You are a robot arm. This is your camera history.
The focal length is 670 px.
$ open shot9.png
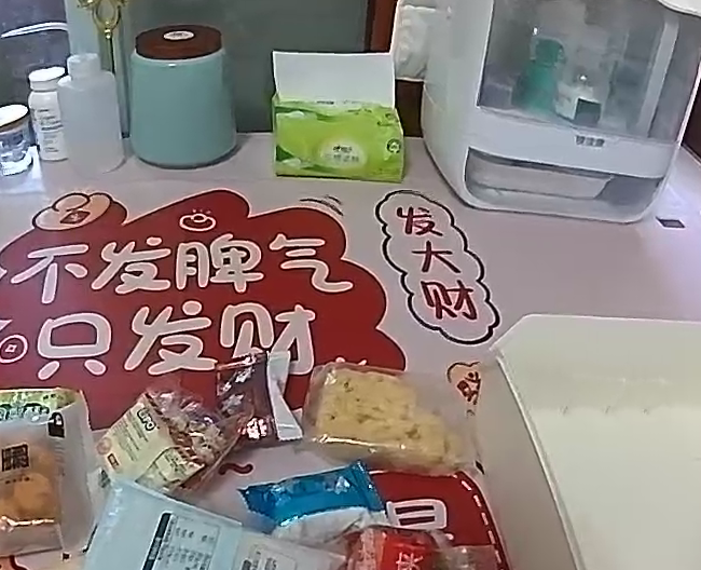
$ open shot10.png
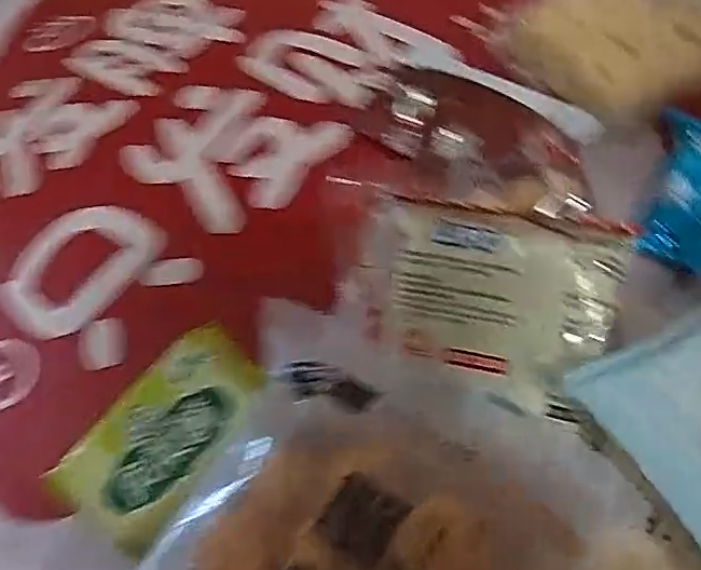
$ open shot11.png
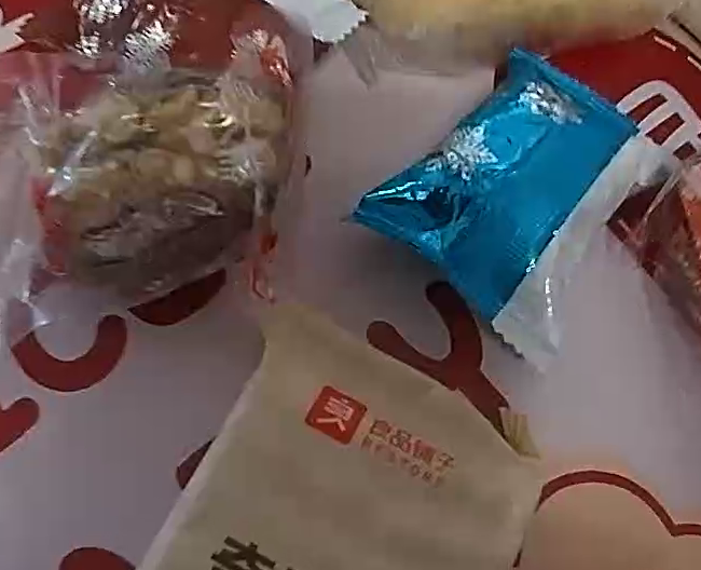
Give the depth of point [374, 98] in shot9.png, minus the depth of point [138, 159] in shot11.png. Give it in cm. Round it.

57 cm

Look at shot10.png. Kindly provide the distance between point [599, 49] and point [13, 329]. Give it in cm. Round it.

24 cm

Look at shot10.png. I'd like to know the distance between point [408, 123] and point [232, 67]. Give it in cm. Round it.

9 cm

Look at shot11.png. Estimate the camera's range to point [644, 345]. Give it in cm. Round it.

15 cm

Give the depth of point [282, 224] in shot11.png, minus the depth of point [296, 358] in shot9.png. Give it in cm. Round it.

-33 cm

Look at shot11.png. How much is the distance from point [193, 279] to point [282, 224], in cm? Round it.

3 cm

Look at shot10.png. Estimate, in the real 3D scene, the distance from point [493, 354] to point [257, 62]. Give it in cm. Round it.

18 cm

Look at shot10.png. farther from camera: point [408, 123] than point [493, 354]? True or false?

true

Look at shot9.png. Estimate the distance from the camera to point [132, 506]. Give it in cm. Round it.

31 cm

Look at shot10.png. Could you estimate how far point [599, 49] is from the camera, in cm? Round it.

23 cm

